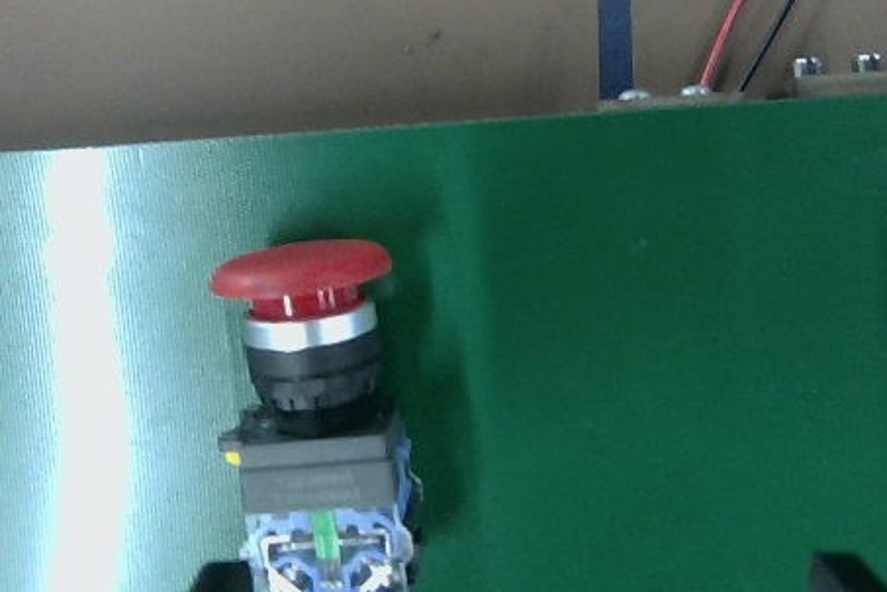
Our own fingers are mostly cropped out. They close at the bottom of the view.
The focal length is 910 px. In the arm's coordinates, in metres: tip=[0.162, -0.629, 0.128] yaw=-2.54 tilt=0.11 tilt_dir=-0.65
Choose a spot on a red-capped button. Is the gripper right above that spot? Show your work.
Red-capped button: at (294, 279)
Spot straight below the gripper: (516, 483)
Gap right in the picture ≈ -0.048 m
Gap up in the picture ≈ 0.052 m
Picture right, in the arm's axes = (cos(yaw), sin(yaw)) = (cos(-2.54), sin(-2.54)) = (-0.824, -0.566)
Picture up, in the arm's axes = (-sin(yaw), cos(yaw)) = (0.566, -0.824)
Move = gap right × picture right + gap up × picture up = -0.048 × (-0.824, -0.566) + 0.052 × (0.566, -0.824) = (0.069, -0.016) m
New position = tip + move = (0.162, -0.629) + (0.069, -0.016) = (0.231, -0.645) m
Distance to move = √(0.069² + (-0.016)²) = 0.071 m
Lined up (within 0.02 m)? 0.071 ≥ 0.02, so no
